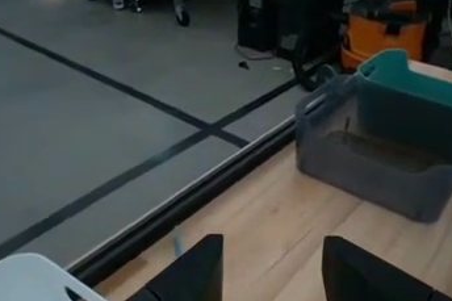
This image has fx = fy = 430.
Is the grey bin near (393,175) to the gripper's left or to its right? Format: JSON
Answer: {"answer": "right"}
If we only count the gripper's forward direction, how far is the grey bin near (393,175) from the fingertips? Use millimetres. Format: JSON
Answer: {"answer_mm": 327}
